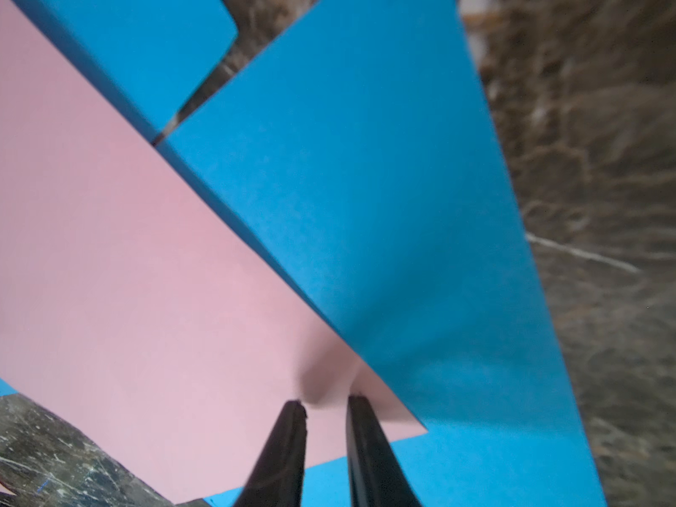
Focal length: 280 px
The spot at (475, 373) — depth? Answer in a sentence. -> Measured from the camera, the spot at (475, 373) is 3.1 inches away.
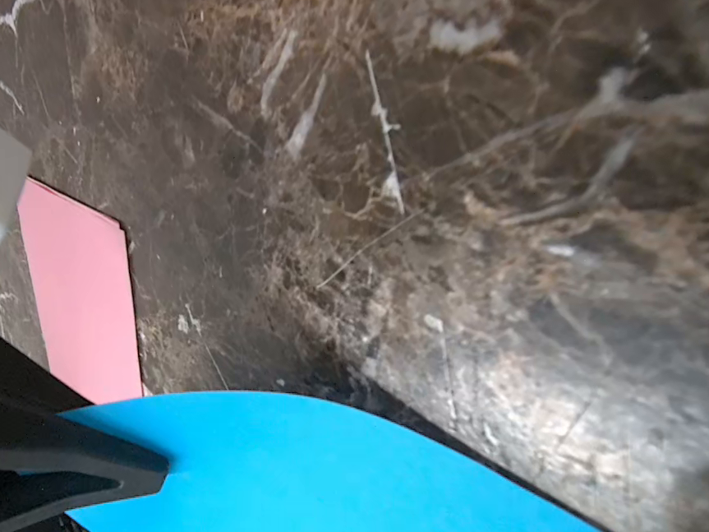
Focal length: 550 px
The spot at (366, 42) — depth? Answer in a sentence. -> Measured from the camera, the spot at (366, 42) is 5.4 inches away.
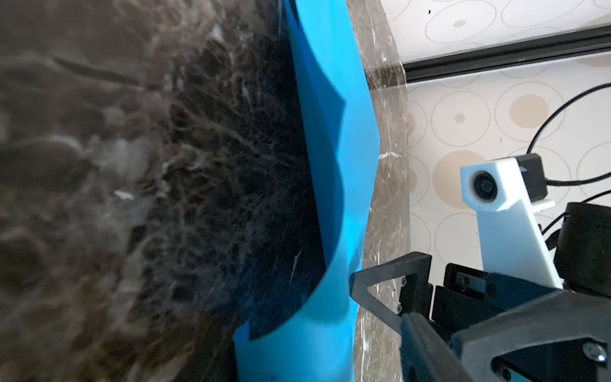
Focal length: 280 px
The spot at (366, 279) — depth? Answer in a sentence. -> Measured from the camera, the spot at (366, 279) is 8.0 inches away.
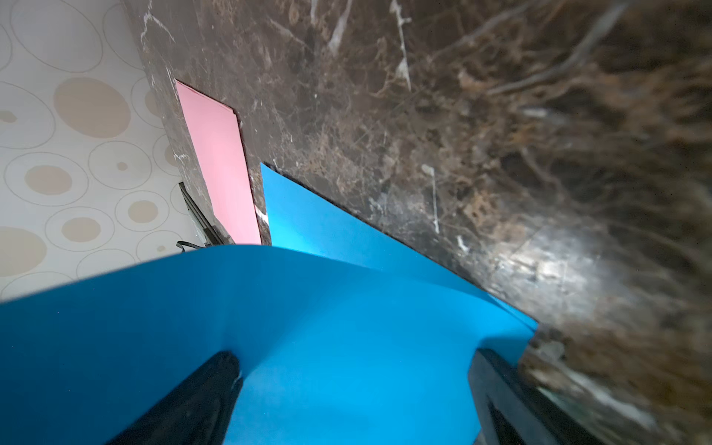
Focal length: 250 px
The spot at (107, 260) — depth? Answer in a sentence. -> Measured from the camera, the spot at (107, 260) is 23.5 inches away.
